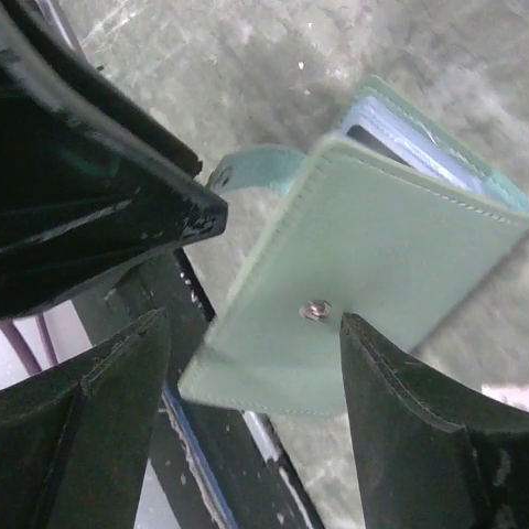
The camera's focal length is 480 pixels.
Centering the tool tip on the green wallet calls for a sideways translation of 32 mm to the right.
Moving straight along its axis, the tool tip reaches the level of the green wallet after 7 mm.
